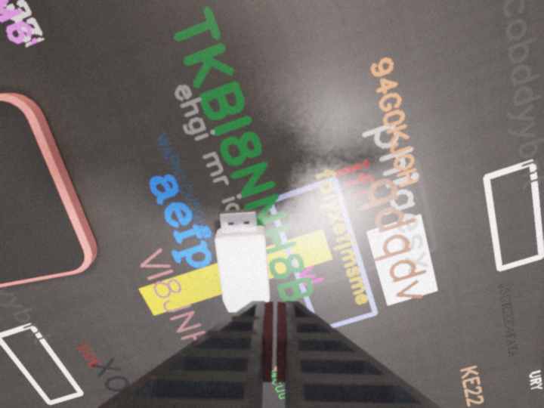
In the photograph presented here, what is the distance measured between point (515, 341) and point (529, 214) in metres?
0.068

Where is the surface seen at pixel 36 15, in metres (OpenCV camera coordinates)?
(-0.080, -0.064, 0.121)

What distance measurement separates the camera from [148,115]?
133 mm

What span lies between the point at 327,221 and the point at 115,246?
0.091m

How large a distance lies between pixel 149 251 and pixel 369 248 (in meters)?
0.095

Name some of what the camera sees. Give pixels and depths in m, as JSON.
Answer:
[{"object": "plug", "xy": [242, 258], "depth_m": 0.144}]

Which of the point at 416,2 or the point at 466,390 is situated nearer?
the point at 416,2

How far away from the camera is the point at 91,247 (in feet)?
0.478

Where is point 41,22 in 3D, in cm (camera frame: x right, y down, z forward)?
(-7.9, -6.2, 12.2)

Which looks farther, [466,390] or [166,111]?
[466,390]

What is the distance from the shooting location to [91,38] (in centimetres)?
12.4

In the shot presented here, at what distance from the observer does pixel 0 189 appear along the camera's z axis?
0.134 meters

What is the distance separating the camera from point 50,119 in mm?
133

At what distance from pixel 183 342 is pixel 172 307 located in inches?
0.80

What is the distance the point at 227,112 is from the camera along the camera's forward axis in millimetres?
133

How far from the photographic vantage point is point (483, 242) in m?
0.154

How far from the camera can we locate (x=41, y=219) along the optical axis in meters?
0.138

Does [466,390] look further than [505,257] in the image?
Yes
